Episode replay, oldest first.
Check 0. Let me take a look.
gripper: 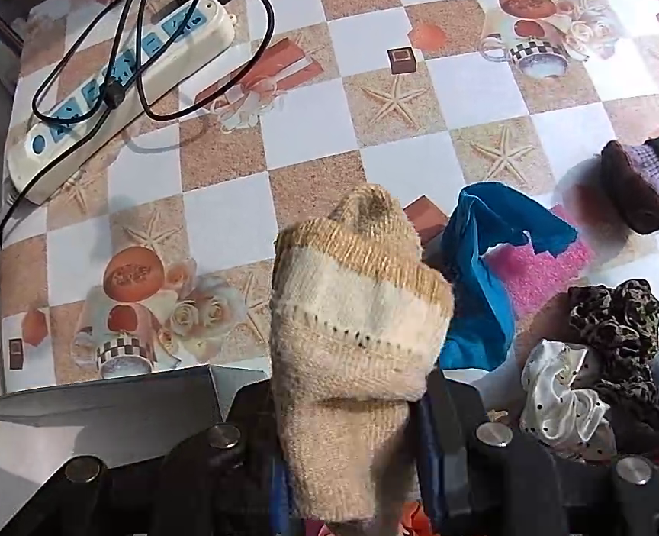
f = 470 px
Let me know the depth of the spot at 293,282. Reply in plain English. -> The estimated depth of the spot at 293,282 from the camera is 8.6 cm.
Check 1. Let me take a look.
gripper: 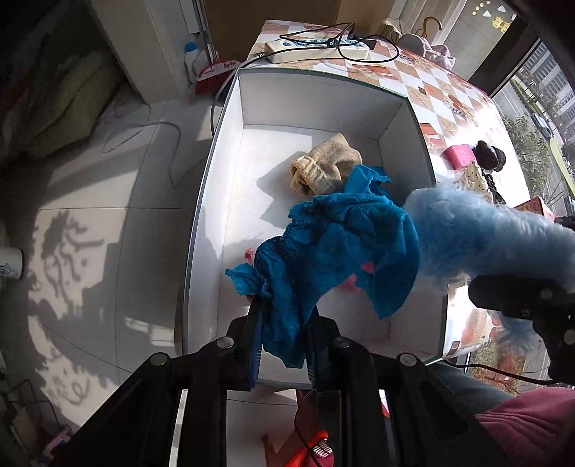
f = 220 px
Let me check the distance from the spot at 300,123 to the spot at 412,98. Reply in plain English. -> Measured in 3D, the distance from the spot at 300,123 to the spot at 412,98 is 27.2 cm.
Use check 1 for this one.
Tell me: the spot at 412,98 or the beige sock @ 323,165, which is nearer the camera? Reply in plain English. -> Depth-wise, of the spot at 412,98 and the beige sock @ 323,165, the nearer is the beige sock @ 323,165.
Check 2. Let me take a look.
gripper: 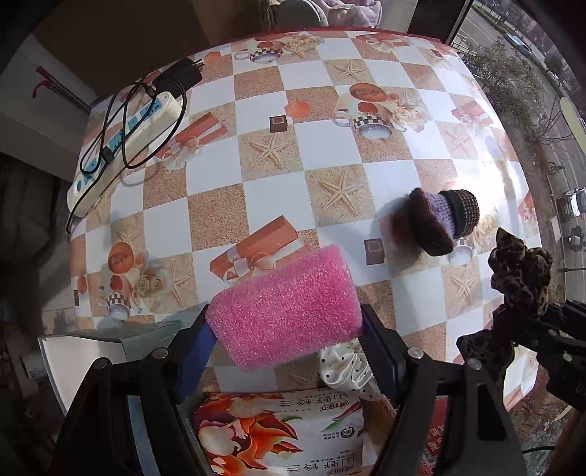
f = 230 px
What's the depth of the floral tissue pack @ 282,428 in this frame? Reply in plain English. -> The floral tissue pack @ 282,428 has a depth from the camera of 14.2 cm.
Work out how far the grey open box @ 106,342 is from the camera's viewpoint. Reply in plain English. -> Looking through the camera, the grey open box @ 106,342 is about 12.5 cm away.
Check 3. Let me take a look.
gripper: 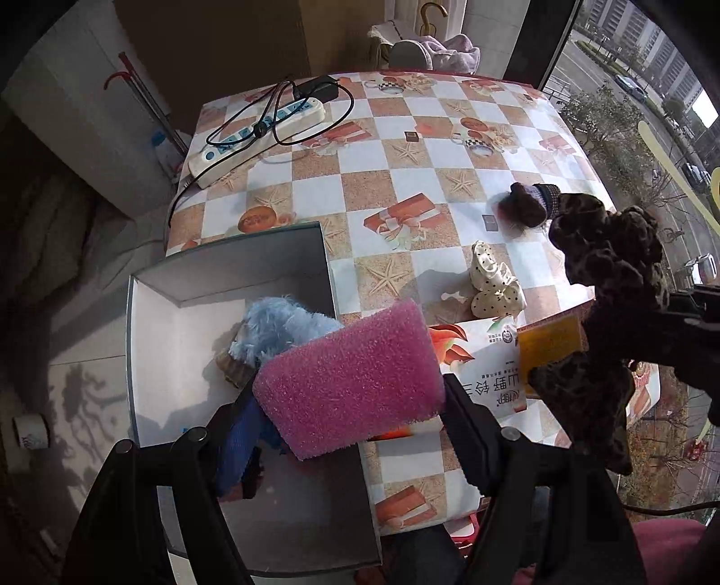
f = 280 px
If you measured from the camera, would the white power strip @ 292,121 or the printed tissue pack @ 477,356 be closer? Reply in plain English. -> Looking at the white power strip @ 292,121 and the printed tissue pack @ 477,356, the camera sits closer to the printed tissue pack.
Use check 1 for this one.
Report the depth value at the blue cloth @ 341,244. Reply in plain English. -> The camera's distance to the blue cloth @ 341,244 comes out to 9.7 cm.
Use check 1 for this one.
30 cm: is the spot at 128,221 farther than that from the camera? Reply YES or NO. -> YES
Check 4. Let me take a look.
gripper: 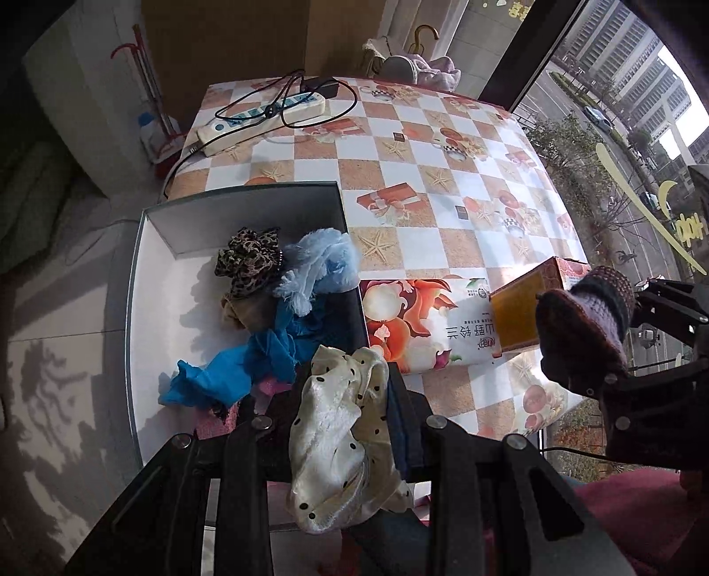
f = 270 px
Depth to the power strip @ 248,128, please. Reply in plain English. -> The range from the camera to the power strip @ 248,128 is 34.4 cm.
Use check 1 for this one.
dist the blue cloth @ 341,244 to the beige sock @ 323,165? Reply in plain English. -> The segment joining the blue cloth @ 341,244 and the beige sock @ 323,165 has a length of 14.5 cm.
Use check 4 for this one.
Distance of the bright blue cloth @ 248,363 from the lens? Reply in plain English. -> Seen from the camera, the bright blue cloth @ 248,363 lies at a depth of 23.4 cm.
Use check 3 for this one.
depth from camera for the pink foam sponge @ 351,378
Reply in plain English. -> In camera coordinates, the pink foam sponge @ 351,378 has a depth of 9.5 cm.
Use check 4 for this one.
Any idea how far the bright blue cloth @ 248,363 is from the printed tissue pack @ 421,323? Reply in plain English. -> Measured point to point, the bright blue cloth @ 248,363 and the printed tissue pack @ 421,323 are 16.5 cm apart.
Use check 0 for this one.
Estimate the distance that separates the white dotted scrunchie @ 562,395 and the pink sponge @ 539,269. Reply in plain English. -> The white dotted scrunchie @ 562,395 and the pink sponge @ 539,269 sit about 8.7 cm from each other.
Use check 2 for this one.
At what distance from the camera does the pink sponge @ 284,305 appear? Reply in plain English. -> The depth of the pink sponge @ 284,305 is 9.4 cm.
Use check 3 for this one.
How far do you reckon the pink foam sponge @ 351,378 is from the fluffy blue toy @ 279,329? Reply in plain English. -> Straight-line distance, the pink foam sponge @ 351,378 to the fluffy blue toy @ 279,329: 10.6 cm.
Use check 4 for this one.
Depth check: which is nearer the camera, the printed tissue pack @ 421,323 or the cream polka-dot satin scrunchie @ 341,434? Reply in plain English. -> Of the two, the printed tissue pack @ 421,323 and the cream polka-dot satin scrunchie @ 341,434, the one nearest the camera is the cream polka-dot satin scrunchie.
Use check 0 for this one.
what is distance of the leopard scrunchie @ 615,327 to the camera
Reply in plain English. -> The distance between the lens and the leopard scrunchie @ 615,327 is 22.9 cm.
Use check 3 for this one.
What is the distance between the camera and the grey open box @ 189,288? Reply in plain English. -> The grey open box @ 189,288 sits 27.8 cm from the camera.
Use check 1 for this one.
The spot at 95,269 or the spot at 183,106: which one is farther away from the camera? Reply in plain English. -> Looking at the spot at 95,269 and the spot at 183,106, the one further back is the spot at 183,106.
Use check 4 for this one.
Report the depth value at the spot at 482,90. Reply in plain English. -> The camera's distance to the spot at 482,90 comes out to 62.0 cm.
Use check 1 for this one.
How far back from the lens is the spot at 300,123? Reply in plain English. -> The spot at 300,123 is at a depth of 27.1 cm.
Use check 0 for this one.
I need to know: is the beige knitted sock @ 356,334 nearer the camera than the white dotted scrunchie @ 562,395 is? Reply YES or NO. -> YES
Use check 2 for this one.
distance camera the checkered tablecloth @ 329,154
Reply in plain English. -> The z-distance from the camera to the checkered tablecloth @ 329,154 is 22.6 cm.
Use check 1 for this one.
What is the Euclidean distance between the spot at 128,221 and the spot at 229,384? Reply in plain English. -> Going straight from the spot at 128,221 to the spot at 229,384 covers 100.8 cm.
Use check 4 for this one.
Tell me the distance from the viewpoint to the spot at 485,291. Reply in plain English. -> Measured from the camera, the spot at 485,291 is 27.8 cm away.
